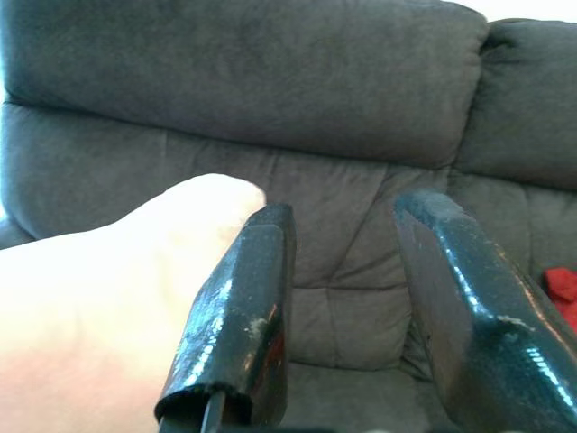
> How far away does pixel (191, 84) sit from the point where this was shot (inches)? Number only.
17.3
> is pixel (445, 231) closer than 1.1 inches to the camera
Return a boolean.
false
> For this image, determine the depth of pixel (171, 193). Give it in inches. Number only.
10.4
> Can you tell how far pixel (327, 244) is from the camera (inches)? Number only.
19.5
